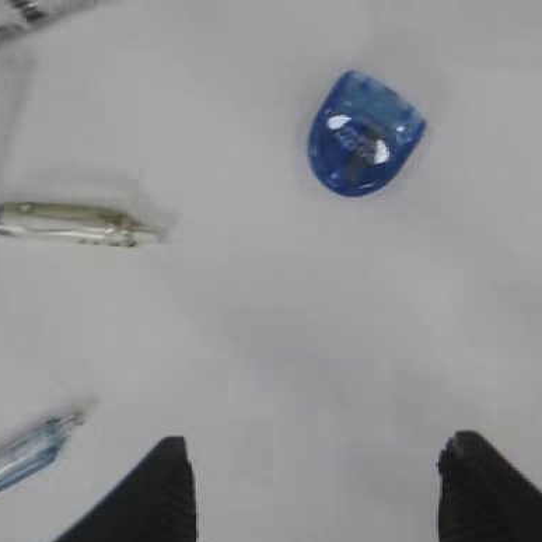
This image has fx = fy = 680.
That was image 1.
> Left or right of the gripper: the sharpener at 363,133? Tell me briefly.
Hmm, right.
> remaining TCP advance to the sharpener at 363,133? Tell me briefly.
148 mm from the fingertips.
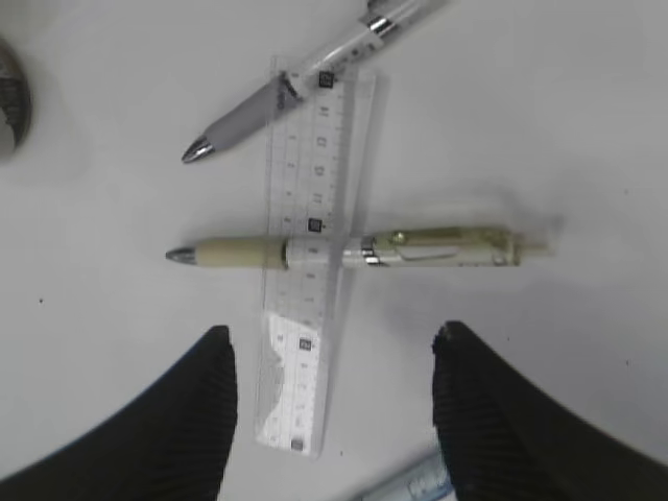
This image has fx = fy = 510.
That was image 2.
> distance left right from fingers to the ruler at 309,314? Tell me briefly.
From here, 7 mm to the left.
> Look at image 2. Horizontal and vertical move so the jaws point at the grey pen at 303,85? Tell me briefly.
Shift 8 mm to the left and 44 mm up.
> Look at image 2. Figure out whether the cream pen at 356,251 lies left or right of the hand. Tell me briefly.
I'm going with right.
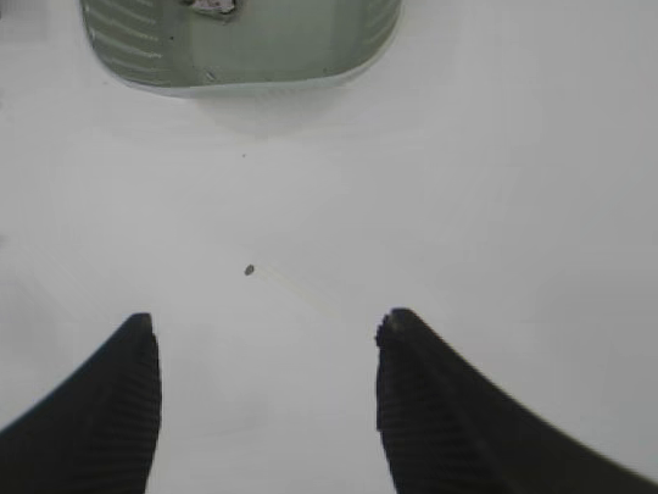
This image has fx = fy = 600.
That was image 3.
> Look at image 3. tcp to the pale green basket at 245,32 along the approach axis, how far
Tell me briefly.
It's 274 mm.
